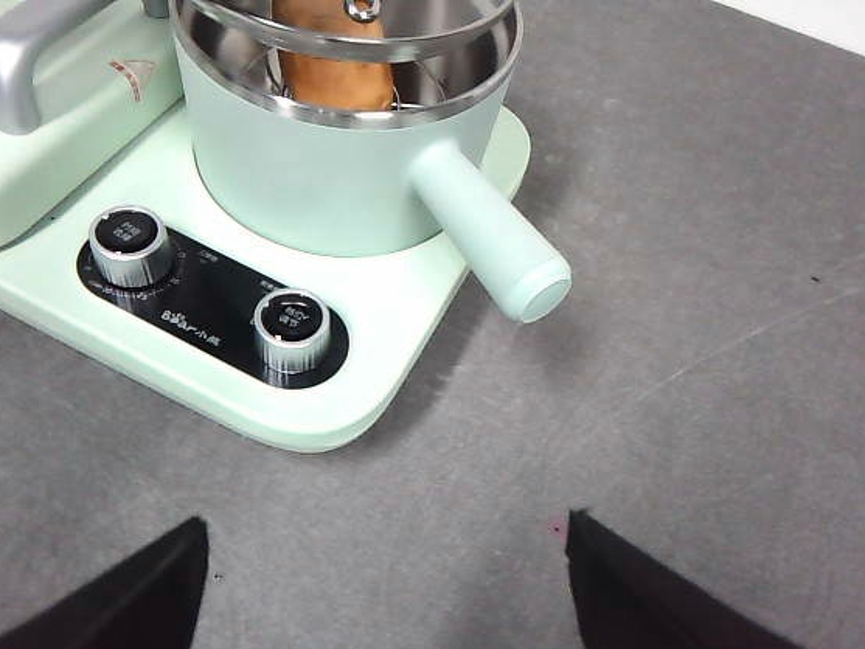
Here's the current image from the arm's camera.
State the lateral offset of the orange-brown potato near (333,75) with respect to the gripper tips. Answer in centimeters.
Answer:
2.4 cm left, approximately.
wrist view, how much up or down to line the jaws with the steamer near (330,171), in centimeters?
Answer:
Looks like 4.3 cm up.
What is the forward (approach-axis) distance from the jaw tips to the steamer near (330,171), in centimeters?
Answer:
Looks like 20.7 cm.
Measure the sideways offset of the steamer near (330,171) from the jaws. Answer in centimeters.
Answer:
2.5 cm left, roughly.
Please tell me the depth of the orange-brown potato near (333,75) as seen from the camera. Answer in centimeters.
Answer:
Roughly 31.1 cm from the viewpoint.
